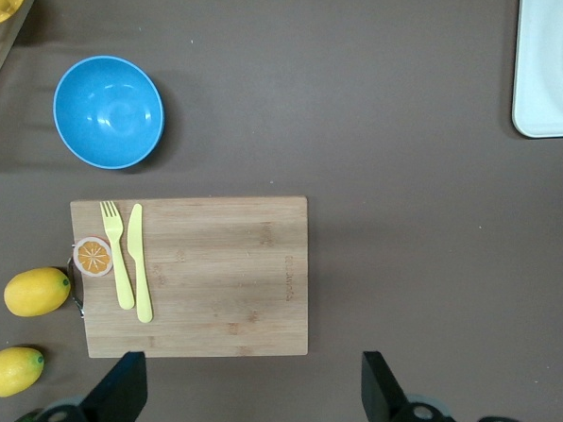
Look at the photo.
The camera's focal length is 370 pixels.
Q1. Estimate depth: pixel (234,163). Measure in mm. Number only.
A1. 513

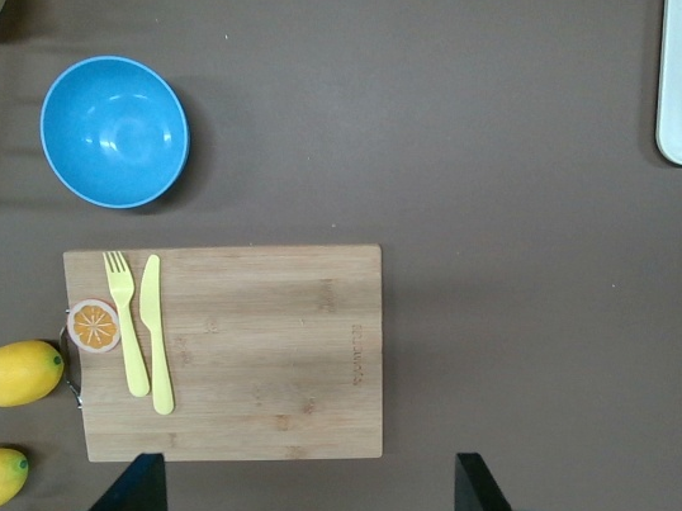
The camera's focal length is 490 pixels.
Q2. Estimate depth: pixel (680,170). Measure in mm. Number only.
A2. 509

